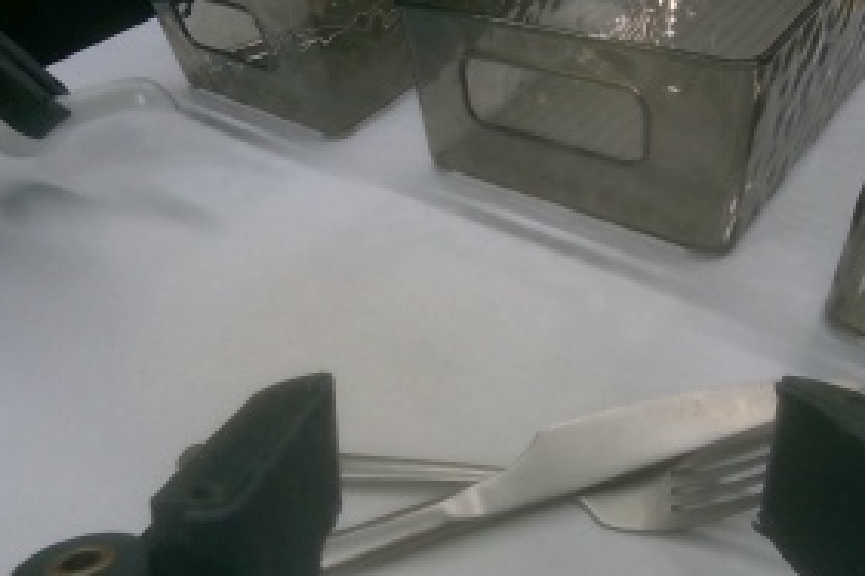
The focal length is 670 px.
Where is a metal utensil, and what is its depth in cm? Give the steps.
Location: (607, 445)
Edge pixels: (535, 439), (555, 498)
Size in pixels = √((555 - 535)² + (498 - 439)²) = 62 px
Real size ≈ 1.9 cm
Distance = focal length · real size / size in pixels = 670 · 1.9 / 62 = 20.5 cm
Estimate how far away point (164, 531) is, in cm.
6.5
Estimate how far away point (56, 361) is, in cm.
26.5
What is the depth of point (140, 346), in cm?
26.4
